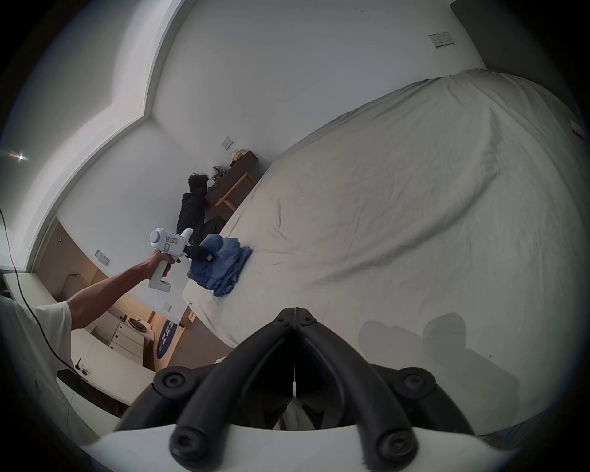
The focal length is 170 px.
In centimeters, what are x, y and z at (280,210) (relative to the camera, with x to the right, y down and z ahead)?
(-5.3, -9.1, 61.6)

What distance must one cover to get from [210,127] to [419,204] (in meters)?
2.11

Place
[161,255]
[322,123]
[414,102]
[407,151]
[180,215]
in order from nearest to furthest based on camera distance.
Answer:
1. [407,151]
2. [161,255]
3. [414,102]
4. [322,123]
5. [180,215]

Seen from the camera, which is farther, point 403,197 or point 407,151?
point 407,151

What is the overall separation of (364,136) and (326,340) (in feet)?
2.30

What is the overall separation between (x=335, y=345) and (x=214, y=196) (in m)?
1.74

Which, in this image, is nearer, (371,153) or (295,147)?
(371,153)

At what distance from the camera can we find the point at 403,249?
217 millimetres

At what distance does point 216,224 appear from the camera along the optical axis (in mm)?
1773

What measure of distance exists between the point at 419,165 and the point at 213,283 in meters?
0.64

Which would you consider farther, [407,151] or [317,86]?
[317,86]

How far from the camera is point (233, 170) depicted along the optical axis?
1535 mm

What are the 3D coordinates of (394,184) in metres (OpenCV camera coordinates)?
(0.202, -0.105, 0.309)

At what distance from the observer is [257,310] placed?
348 millimetres

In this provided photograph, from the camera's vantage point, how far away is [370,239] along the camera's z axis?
270mm

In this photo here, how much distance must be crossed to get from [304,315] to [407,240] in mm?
204

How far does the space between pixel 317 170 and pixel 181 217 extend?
1602 millimetres

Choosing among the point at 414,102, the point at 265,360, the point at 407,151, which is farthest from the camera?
the point at 414,102

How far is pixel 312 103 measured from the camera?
109.7 centimetres

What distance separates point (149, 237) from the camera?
1.62 metres

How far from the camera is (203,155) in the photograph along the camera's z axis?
6.391 feet

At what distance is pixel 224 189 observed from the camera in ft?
4.78

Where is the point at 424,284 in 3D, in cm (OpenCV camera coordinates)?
(15.4, 5.7, 16.5)
